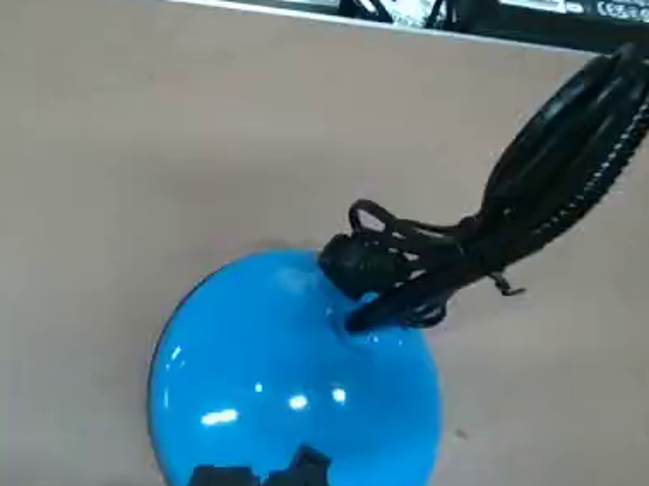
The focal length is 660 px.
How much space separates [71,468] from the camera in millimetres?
251

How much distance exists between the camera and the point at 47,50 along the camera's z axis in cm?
30.6

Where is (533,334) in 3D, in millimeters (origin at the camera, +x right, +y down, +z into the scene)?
(118, 52, 377)

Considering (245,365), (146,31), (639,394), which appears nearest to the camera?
(245,365)

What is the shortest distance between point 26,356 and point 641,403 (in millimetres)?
343

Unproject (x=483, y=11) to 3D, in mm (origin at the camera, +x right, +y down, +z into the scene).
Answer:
(98, -143, 426)

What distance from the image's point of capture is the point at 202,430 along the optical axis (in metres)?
0.272

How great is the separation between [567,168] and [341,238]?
0.107 metres

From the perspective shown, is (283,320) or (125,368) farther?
(283,320)

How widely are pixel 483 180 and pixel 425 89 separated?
0.064 meters

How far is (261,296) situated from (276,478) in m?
0.168

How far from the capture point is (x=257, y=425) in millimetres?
284

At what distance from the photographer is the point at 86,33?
1.038 ft

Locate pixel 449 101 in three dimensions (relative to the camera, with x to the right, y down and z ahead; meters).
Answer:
(0.074, -0.084, 0.407)

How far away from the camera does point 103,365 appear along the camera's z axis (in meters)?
0.270

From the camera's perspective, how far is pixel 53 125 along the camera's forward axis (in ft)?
0.971

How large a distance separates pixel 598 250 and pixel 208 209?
0.252m

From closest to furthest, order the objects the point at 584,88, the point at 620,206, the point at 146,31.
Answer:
the point at 584,88 < the point at 146,31 < the point at 620,206

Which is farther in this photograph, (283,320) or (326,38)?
(326,38)

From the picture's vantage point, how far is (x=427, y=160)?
384 millimetres

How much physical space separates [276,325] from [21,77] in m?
0.159

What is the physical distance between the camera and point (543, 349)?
376 millimetres

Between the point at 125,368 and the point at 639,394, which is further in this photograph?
the point at 639,394
